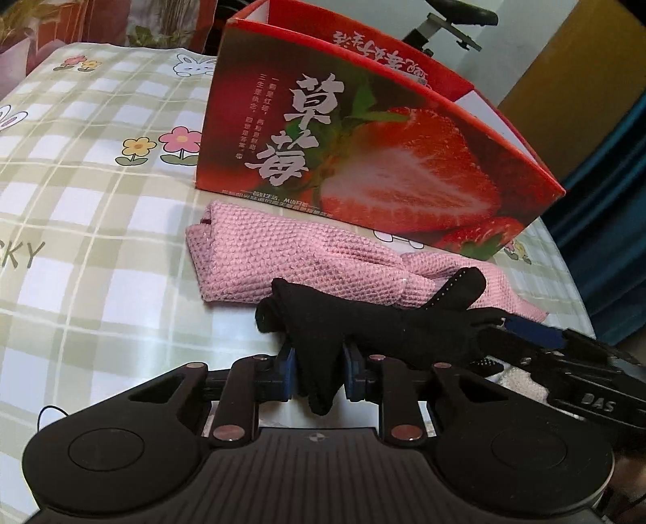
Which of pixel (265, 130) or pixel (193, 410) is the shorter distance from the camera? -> pixel (193, 410)
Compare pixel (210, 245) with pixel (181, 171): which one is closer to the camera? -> pixel (210, 245)
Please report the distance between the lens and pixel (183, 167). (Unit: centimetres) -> 21.3
